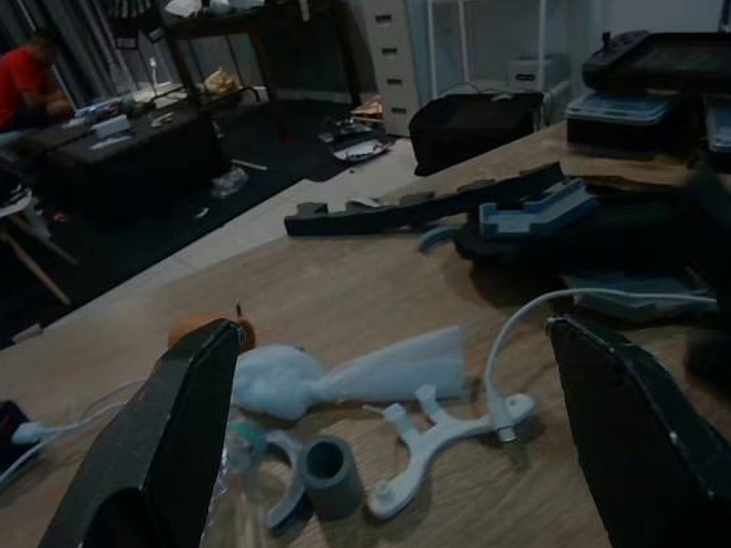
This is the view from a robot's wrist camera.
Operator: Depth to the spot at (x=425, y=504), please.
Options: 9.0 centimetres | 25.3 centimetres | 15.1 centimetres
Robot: 25.3 centimetres
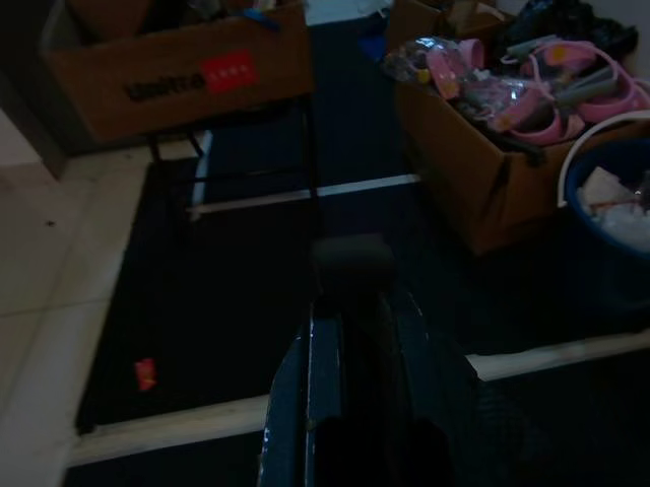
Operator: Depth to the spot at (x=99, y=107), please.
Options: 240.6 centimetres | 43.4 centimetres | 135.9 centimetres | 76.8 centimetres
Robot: 76.8 centimetres
